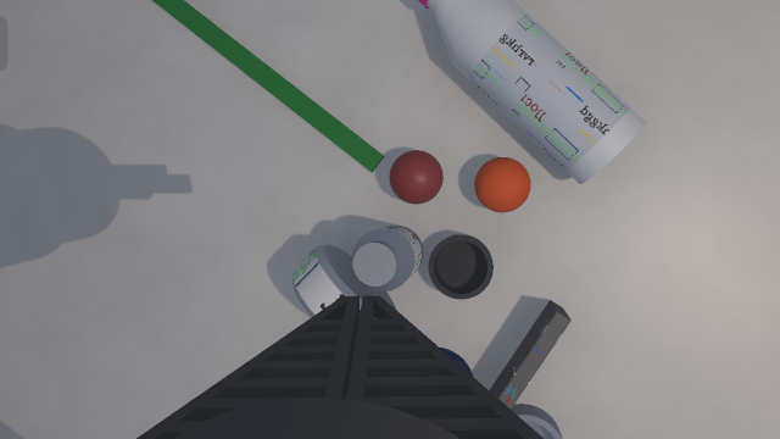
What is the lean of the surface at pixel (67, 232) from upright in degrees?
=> 90 degrees
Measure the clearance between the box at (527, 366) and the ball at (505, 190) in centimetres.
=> 8 centimetres
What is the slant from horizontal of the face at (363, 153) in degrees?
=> 1 degree
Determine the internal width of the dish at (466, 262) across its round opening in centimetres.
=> 4 centimetres
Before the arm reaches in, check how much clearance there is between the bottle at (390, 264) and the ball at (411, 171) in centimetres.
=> 2 centimetres
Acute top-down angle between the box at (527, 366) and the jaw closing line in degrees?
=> 57 degrees
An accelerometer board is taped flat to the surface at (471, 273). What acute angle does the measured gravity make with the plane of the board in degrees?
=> 90 degrees
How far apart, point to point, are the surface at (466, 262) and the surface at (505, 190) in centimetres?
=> 8 centimetres
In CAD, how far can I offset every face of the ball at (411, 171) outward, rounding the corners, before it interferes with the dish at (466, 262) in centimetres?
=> 3 centimetres
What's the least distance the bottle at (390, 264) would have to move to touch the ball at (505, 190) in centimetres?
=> 6 centimetres
